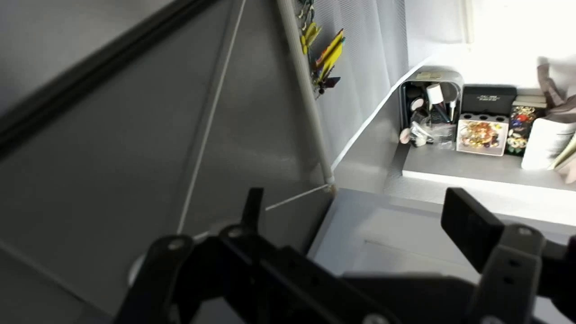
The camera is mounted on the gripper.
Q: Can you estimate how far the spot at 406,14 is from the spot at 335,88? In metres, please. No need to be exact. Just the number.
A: 0.44
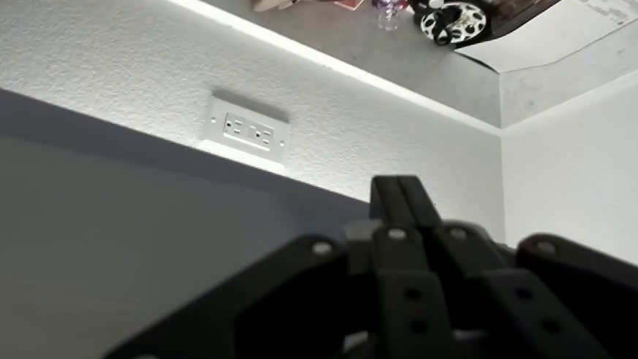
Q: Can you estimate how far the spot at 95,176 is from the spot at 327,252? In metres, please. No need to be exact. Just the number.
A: 0.19
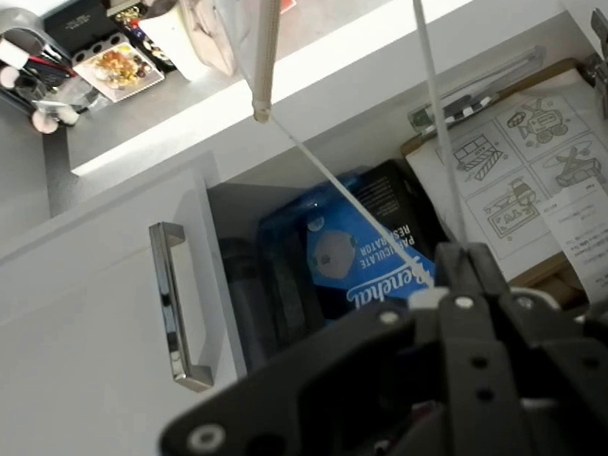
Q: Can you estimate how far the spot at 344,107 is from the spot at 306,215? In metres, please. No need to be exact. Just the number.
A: 0.14
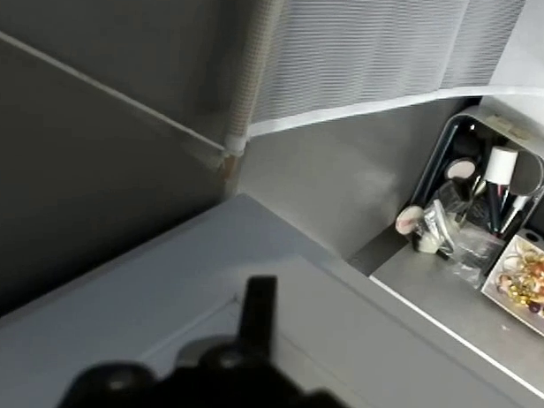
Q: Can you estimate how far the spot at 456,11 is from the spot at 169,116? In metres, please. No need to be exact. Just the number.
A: 0.33
